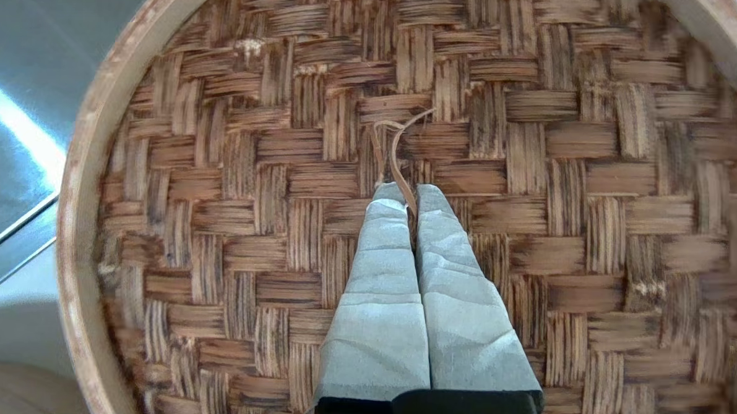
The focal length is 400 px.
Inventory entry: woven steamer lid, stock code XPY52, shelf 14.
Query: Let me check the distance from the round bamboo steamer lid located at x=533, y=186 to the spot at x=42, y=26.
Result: 32.3cm
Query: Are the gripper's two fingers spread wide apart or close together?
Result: The two fingers are close together.
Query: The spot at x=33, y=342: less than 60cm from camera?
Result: Yes
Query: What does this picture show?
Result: A gripper with two pale, wrapped fingers is at a loop of thin strip on a round, woven brown surface with a pale rim, with a shiny grey surface off to the left.
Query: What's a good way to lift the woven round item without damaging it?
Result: Gently, by the loop on top
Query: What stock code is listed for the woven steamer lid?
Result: XPY52
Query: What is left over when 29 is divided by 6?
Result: 5
